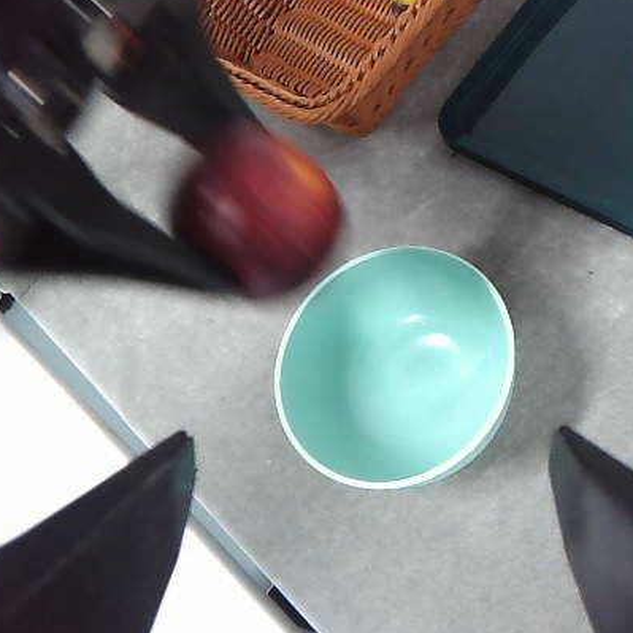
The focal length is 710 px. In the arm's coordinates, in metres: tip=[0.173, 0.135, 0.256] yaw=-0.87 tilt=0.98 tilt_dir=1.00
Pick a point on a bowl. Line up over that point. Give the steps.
Bowl: at (395, 357)
Where the gripper would land: (585, 616)
Error right in the image ≈ -0.081 m
Error up in the image ≈ 0.129 m
Image right, in the arm's axes = (cos(yaw), sin(yaw)) = (cos(-0.87), sin(-0.87)) = (0.645, -0.764)
Image up, in the arm's axes = (-sin(yaw), cos(yaw)) = (0.764, 0.645)
Move = error right × image right + error up × image up = -0.081 × (0.645, -0.764) + 0.129 × (0.764, 0.645) = (0.046, 0.145) m
New position = tip + move = (0.173, 0.135) + (0.046, 0.145) = (0.219, 0.280) m
Length of the move = √(0.046² + 0.145²) = 0.152 m
Already lined up (within 0.02 m)? 0.152 ≥ 0.02, so no
